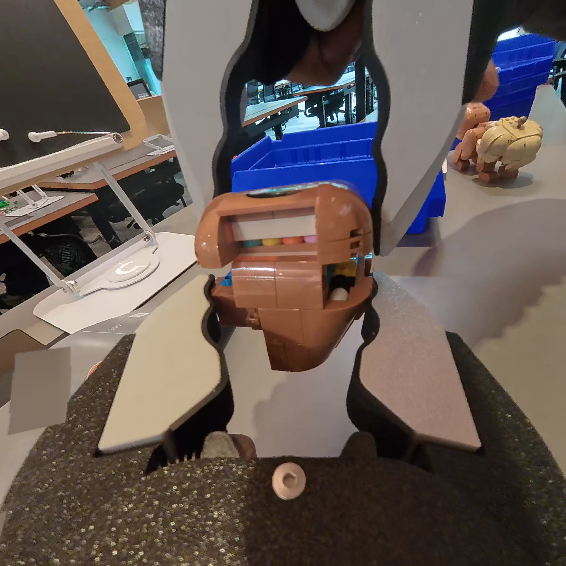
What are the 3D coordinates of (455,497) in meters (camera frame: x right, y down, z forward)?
(0.030, 0.037, 0.045)

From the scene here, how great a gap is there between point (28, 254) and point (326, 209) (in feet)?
1.379

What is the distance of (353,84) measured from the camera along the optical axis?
360.3cm

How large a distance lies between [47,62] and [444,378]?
20.57 inches

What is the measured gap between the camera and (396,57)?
82mm

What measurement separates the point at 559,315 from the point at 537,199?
0.772 feet

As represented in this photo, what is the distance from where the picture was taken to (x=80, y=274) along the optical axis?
455 mm

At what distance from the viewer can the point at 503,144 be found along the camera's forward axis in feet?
1.260

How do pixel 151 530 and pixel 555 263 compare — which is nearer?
pixel 151 530

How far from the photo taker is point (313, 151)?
0.514m

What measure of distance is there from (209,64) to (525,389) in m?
0.254

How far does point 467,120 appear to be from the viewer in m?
0.455

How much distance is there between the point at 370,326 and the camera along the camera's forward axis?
3.79 inches

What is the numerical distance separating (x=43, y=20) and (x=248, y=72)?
17.42 inches

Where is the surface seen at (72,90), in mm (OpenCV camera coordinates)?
(-268, -245, 373)

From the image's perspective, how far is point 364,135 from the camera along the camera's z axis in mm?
471

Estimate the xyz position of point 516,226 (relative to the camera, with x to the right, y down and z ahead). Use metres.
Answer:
(0.285, -0.068, 0.328)

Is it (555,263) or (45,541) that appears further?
(555,263)

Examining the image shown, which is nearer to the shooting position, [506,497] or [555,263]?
[506,497]

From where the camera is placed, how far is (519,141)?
376 millimetres

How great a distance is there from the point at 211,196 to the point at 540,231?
1.275ft
